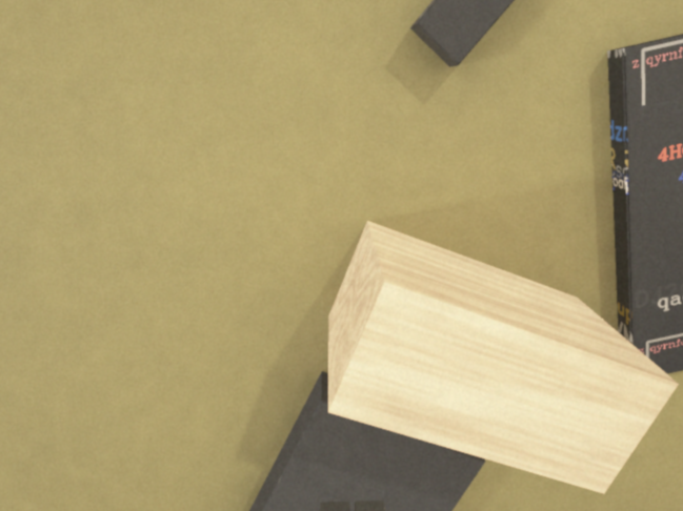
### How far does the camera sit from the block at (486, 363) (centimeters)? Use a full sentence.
The camera is separated from the block at (486, 363) by 20.1 cm.

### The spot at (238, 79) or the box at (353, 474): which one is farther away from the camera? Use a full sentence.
Checking the spot at (238, 79) against the box at (353, 474), the farther from the camera turns out to be the box at (353, 474).

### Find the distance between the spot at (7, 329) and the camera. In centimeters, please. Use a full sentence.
Judging by eye, the spot at (7, 329) is 29.2 cm from the camera.

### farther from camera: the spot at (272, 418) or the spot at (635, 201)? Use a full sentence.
Out of the spot at (272, 418) and the spot at (635, 201), the one further from the camera is the spot at (272, 418).

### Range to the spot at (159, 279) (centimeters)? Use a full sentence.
Judging by eye, the spot at (159, 279) is 28.4 cm from the camera.

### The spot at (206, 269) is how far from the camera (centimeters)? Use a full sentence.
From the viewpoint of this photo, the spot at (206, 269) is 28.3 cm away.

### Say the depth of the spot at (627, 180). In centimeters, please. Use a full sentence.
The spot at (627, 180) is at a depth of 25.8 cm.

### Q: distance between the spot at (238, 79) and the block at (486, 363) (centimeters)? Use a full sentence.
Going straight from the spot at (238, 79) to the block at (486, 363) covers 17.9 cm.

